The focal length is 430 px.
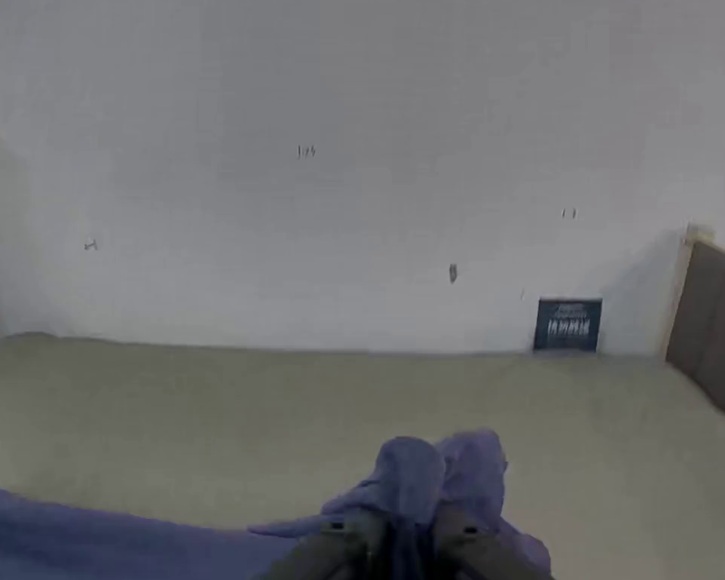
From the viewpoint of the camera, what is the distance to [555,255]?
95.1 cm

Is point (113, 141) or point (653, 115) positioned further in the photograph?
point (113, 141)

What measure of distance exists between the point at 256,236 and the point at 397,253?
33.4 centimetres

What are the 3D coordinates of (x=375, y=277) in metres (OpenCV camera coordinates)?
(0.031, -0.030, 1.008)

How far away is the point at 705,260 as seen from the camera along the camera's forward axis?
2.505ft

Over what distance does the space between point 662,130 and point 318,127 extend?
2.657 feet

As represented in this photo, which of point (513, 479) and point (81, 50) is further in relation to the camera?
point (81, 50)

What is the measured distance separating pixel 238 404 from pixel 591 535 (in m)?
0.669

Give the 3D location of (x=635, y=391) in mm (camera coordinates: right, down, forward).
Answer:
(576, 211, 765)

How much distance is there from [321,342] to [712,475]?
0.905m

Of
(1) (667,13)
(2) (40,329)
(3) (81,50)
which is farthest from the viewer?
(2) (40,329)

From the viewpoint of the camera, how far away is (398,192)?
936mm

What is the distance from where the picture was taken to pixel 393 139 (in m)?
0.897

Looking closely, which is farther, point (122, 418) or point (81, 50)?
point (81, 50)

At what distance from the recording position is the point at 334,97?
34.48 inches

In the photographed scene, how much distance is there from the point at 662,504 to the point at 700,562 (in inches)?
4.62

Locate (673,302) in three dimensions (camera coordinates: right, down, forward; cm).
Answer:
(78.2, 2.0, 89.2)

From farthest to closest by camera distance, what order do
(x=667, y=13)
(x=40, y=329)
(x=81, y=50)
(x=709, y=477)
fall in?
1. (x=40, y=329)
2. (x=81, y=50)
3. (x=667, y=13)
4. (x=709, y=477)

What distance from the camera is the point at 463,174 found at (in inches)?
35.81

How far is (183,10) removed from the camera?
81.9 centimetres

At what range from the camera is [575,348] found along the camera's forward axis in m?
1.021

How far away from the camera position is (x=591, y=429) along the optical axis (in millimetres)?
673

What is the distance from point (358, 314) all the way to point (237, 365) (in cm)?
31.4
